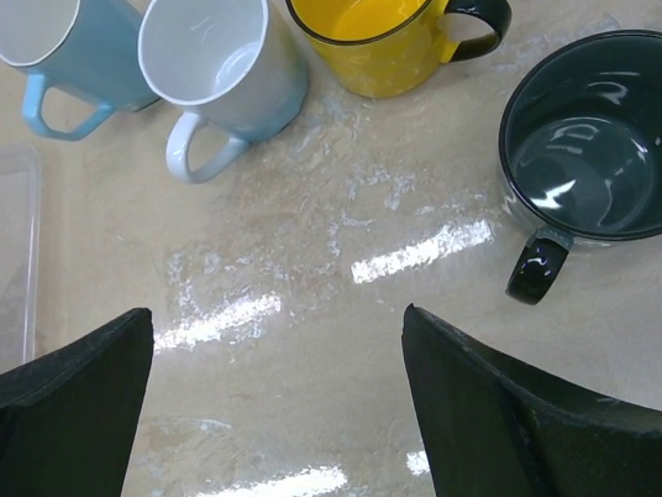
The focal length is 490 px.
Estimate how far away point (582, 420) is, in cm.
6.1
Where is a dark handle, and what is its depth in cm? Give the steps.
Pixel: (540, 262)
Edge pixels: (520, 300), (552, 240)
Apparent span = √((552 - 520)² + (300 - 240)²) = 68 px
Real span ≈ 3.1 cm
Depth = focal length × real span / apparent span = 490 × 3.1 / 68 = 22.3 cm
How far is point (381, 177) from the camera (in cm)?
32.5
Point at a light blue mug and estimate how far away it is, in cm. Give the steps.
Pixel: (38, 22)
Edge pixels: (9, 65), (132, 7)
Apparent span = √((132 - 9)² + (65 - 7)²) = 136 px
Real span ≈ 9.1 cm
Depth = focal length × real span / apparent span = 490 × 9.1 / 136 = 32.8 cm
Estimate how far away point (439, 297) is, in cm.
30.5
